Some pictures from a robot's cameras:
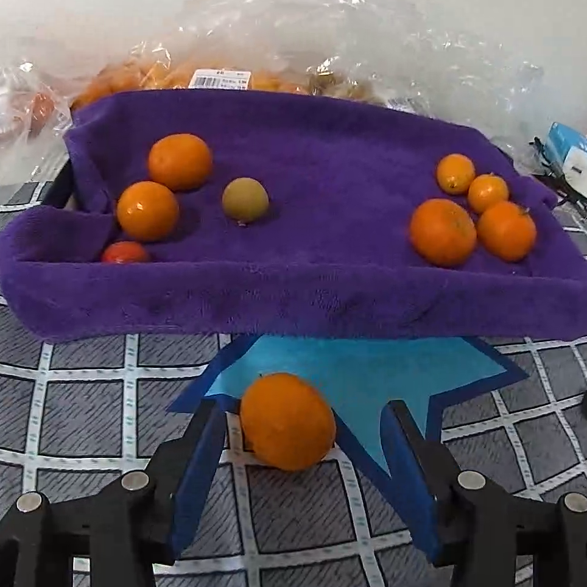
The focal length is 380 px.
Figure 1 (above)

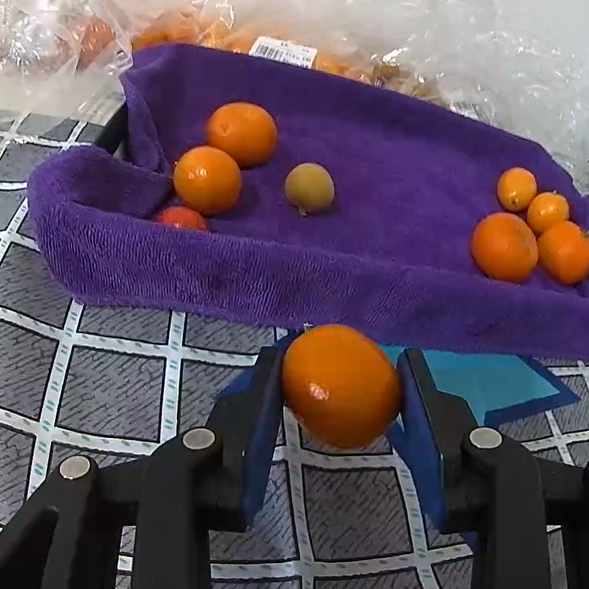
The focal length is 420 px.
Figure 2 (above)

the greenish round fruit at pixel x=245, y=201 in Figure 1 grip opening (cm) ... 2.5
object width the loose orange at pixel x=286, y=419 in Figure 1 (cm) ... 3.5
